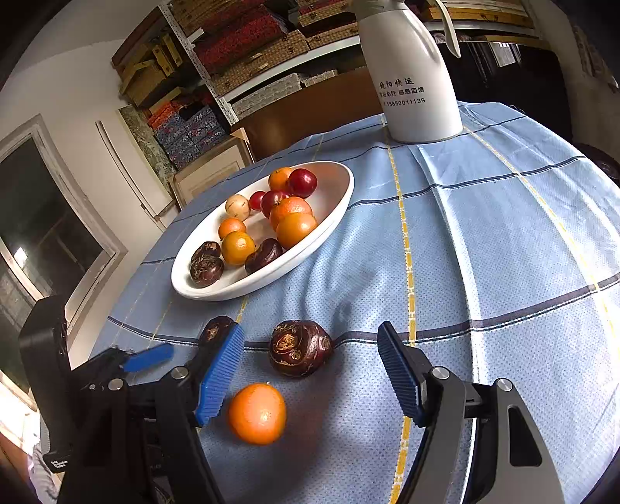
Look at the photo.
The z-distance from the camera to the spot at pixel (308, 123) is 104.4 centimetres.
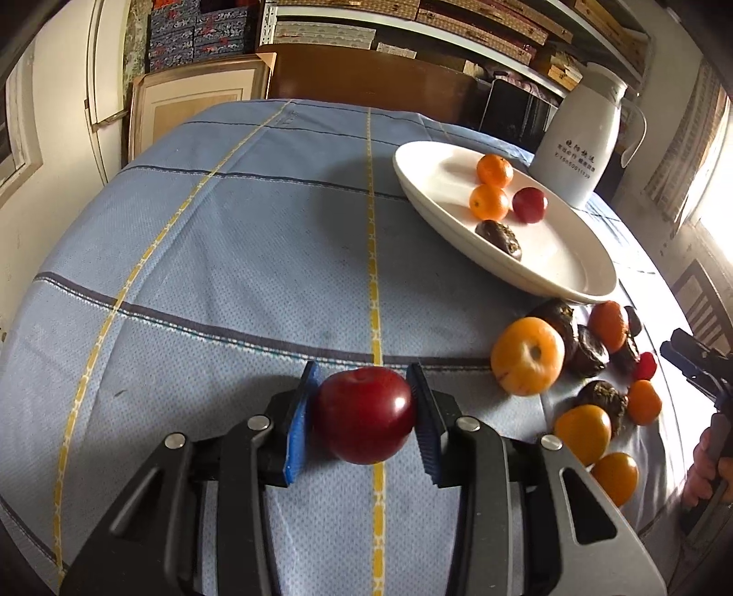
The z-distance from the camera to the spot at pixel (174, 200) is 19.2 centimetres.
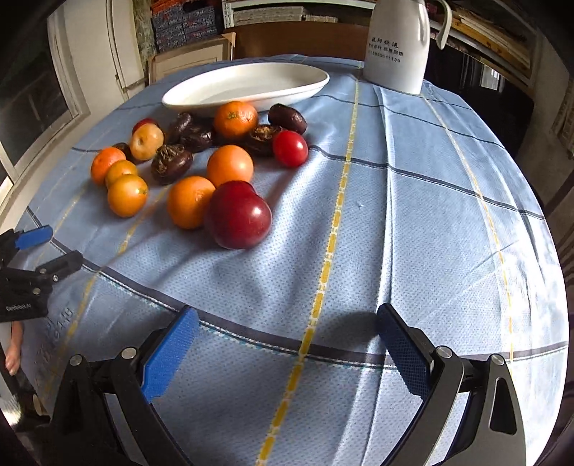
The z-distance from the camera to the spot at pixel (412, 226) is 14.7 centimetres.
